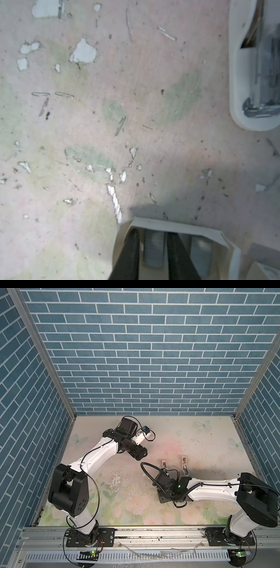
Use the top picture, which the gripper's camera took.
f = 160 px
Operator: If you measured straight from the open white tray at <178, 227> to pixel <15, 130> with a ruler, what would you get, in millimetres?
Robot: The distance is about 120 mm.
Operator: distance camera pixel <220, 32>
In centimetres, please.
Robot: Depth: 8.5 cm.
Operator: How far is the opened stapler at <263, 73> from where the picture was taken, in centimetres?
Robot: Estimated at 6.8 cm.
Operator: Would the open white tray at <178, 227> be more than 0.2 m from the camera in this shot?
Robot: No
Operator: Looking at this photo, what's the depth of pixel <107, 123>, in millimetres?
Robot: Its depth is about 100 mm.
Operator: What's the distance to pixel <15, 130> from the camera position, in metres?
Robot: Roughly 0.112 m from the viewpoint.
